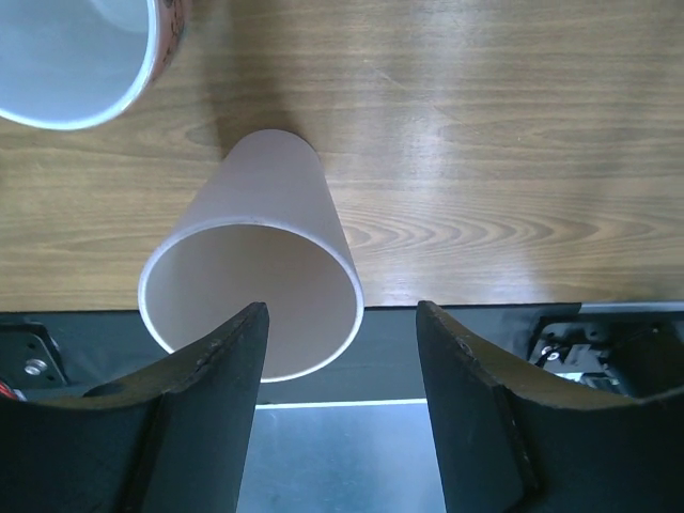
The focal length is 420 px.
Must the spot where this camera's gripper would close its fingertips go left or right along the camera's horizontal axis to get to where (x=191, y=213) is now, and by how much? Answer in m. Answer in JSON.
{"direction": "left", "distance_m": 0.056}

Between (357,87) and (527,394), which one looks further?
(357,87)

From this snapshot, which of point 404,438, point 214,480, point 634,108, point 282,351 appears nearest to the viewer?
point 214,480

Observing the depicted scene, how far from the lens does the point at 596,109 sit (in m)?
0.260

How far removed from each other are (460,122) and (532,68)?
0.162 ft

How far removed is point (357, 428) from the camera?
0.441m

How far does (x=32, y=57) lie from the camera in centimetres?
15.2

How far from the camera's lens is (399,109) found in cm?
25.1

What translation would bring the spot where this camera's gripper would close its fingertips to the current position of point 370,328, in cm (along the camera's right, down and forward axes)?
(2.3, 4.1, 20.8)

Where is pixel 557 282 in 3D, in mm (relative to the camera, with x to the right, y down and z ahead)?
(176, 19, 345)

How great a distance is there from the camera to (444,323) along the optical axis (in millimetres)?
119

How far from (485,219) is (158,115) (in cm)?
22.6

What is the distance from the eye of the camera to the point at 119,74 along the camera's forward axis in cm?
15.8

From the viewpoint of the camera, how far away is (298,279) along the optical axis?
22.6 cm

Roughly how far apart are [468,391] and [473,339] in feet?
0.065

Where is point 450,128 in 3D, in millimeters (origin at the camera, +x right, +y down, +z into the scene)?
(66, -82, 261)

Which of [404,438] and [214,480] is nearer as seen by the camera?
[214,480]

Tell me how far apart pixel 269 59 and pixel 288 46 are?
1.2 cm

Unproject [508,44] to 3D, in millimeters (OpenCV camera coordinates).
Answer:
(92, -122, 234)

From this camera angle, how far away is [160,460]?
0.067 metres

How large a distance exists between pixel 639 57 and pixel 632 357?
24.7 cm

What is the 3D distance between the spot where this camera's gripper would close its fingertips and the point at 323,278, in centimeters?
6.2

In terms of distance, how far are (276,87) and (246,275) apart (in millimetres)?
109

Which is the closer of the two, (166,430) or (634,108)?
(166,430)

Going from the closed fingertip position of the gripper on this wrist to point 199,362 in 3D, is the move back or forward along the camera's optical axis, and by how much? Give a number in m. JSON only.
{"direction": "back", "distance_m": 0.058}

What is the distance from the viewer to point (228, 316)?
0.203 meters

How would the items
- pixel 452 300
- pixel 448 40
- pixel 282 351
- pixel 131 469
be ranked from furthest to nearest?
pixel 452 300 → pixel 448 40 → pixel 282 351 → pixel 131 469
